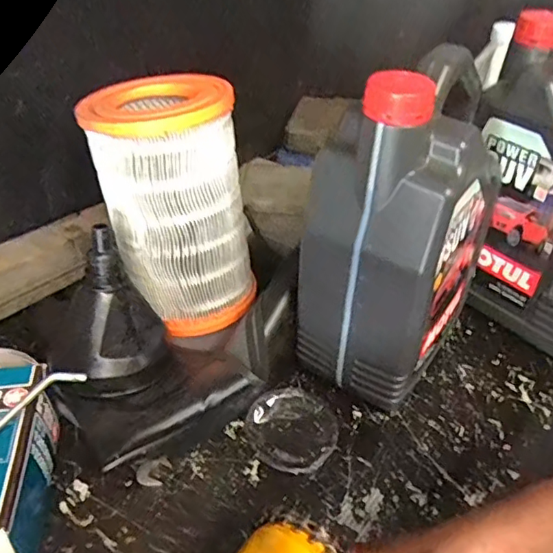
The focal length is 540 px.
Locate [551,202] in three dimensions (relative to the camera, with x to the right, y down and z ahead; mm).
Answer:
(296, -80, 580)

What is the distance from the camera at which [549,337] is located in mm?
644

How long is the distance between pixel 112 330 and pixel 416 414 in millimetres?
340

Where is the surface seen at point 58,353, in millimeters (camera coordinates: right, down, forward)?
(-266, 94, 660)

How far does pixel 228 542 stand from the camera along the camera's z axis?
486mm

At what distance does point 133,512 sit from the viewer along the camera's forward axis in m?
0.508

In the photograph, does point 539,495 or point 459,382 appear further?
point 459,382

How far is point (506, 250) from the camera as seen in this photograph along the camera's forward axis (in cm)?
64.5

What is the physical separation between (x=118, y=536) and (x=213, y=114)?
40.7 centimetres

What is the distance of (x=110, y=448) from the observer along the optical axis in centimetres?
50.9

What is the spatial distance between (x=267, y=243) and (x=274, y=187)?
0.323 feet

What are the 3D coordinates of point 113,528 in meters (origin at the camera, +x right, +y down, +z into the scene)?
(-0.150, 0.232, 0.498)

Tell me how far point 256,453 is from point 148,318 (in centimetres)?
17.9

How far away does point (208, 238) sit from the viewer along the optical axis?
1.940ft

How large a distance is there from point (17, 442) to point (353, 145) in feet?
1.271

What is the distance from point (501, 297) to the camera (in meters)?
0.676

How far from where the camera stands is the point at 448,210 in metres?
0.444

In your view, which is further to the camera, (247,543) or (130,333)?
(130,333)

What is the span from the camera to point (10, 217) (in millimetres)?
703

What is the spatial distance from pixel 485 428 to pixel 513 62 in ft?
1.317

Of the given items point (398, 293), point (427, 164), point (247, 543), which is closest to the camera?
point (247, 543)

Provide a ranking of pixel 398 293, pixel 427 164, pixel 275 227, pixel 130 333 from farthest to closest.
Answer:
pixel 275 227 > pixel 130 333 > pixel 398 293 > pixel 427 164

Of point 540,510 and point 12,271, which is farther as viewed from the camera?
point 12,271
